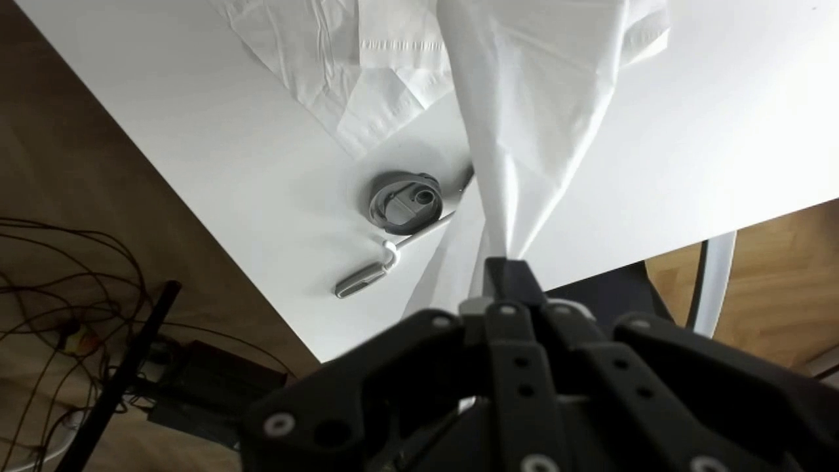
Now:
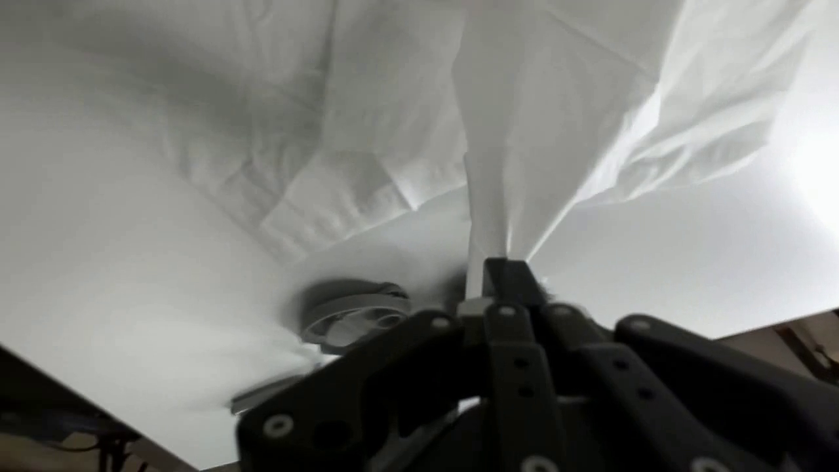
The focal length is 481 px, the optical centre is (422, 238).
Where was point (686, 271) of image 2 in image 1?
[660, 153]
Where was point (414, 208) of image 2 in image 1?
[426, 108]
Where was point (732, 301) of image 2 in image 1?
[724, 185]
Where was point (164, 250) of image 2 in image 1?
[286, 150]
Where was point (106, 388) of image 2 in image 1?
[259, 269]
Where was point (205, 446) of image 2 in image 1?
[322, 336]
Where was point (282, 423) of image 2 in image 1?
on the gripper
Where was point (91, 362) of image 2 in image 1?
[250, 244]
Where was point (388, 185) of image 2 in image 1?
[405, 91]
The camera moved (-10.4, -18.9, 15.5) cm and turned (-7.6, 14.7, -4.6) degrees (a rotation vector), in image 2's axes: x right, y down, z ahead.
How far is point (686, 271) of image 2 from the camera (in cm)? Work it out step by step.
Same point in image 1: (660, 153)
Lens distortion: small
Without the rotation = (660, 153) rotated by (7.6, -14.7, 4.6) degrees = (533, 109)
Shift in y = 109 − 271 = -162 px
Pixels from centre = 109 − 238 = -129 px
Depth = (focal length × move down − pixels from centre × move ahead) / shift = (481 × (-18.9) − (-129) × 15.5) / (-162) = (-9090.9 − (-1999.5)) / (-162) = -7091.4 / (-162) = 43.8 cm
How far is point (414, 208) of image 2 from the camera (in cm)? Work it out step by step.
Same point in image 1: (426, 108)
Lens distortion: small
Without the rotation = (426, 108) rotated by (7.6, -14.7, 4.6) degrees = (311, 27)
Shift in y = 27 − 208 = -181 px
Pixels from centre = 27 − 238 = -211 px
Depth = (focal length × move down − pixels from centre × move ahead) / shift = (481 × (-18.9) − (-211) × 15.5) / (-181) = (-9090.9 − (-3270.5)) / (-181) = -5820.4 / (-181) = 32.2 cm
